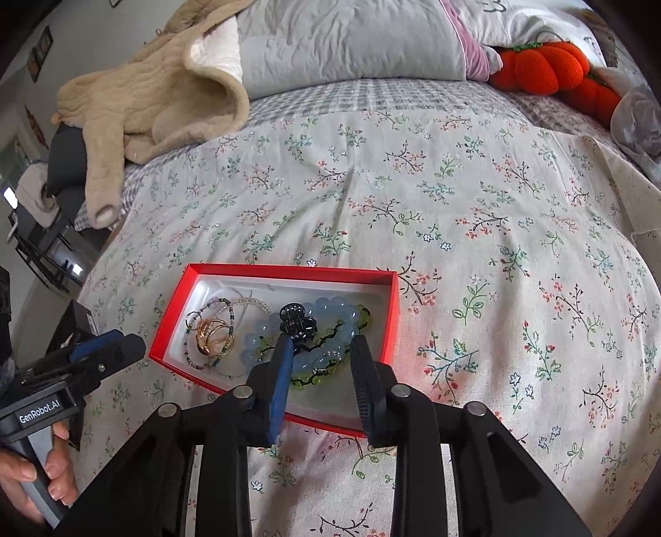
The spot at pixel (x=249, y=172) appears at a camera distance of 38.7 centimetres.
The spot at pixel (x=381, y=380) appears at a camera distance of 8.5 centimetres.
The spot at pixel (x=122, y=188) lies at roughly 60.5 centimetres from the camera.
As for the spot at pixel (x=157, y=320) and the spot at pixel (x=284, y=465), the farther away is the spot at pixel (x=157, y=320).
